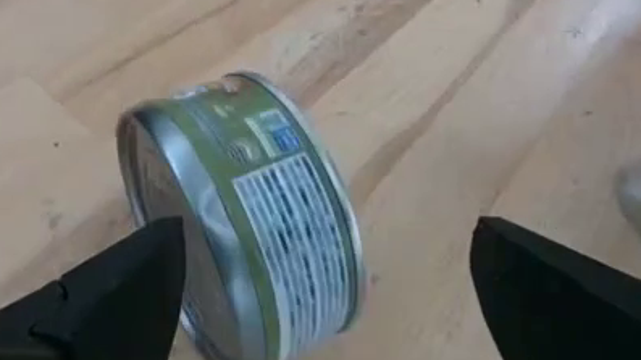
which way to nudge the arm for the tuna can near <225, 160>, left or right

Left

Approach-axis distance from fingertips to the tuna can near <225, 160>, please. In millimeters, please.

Approximately 15 mm

